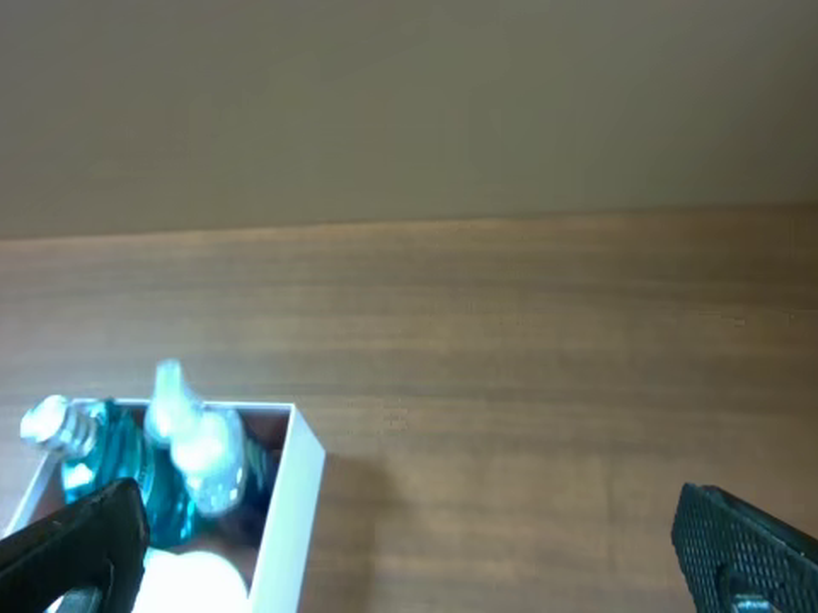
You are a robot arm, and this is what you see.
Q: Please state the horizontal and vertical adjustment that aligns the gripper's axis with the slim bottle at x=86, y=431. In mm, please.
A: Go 218 millimeters to the left and 148 millimeters down.
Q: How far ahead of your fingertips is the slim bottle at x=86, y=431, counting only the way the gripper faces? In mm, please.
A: Close to 212 millimeters.
